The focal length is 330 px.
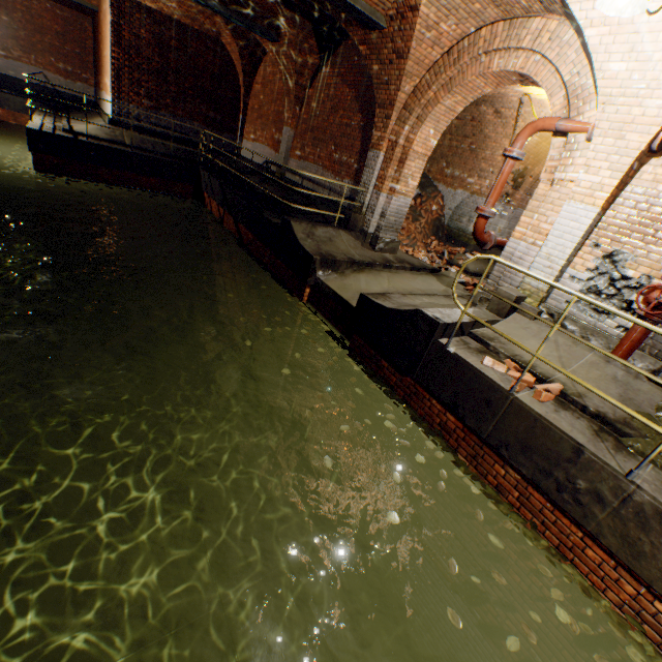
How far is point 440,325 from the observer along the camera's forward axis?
181 inches

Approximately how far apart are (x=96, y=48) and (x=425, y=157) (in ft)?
62.6

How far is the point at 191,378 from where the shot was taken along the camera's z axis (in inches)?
389

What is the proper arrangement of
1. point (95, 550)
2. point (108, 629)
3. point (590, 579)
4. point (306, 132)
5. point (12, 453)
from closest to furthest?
point (590, 579) < point (108, 629) < point (95, 550) < point (12, 453) < point (306, 132)

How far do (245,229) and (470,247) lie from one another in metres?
7.99

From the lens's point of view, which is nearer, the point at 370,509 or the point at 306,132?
the point at 370,509

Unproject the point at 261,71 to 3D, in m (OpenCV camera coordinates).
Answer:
(-2.82, -10.46, 13.36)

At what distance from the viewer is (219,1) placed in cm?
873

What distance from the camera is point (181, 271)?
14492 millimetres

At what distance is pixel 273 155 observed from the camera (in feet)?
42.3

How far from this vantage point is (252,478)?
741 centimetres

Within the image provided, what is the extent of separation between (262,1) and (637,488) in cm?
1212

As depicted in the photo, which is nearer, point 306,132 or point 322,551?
point 322,551

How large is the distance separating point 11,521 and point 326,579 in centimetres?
574

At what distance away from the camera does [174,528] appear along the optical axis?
6.44 m

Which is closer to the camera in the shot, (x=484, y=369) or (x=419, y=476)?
(x=484, y=369)

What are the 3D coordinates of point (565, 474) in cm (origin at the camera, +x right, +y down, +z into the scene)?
(246, 150, 348)

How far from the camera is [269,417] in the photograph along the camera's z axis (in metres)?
8.71

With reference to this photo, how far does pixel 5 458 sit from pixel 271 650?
20.8 feet

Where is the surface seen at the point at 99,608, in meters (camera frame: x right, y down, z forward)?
(-3.66, 4.39, 5.23)

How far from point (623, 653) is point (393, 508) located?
2.97 m

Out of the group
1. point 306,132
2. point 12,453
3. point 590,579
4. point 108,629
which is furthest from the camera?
point 306,132

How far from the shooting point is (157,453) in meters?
7.69
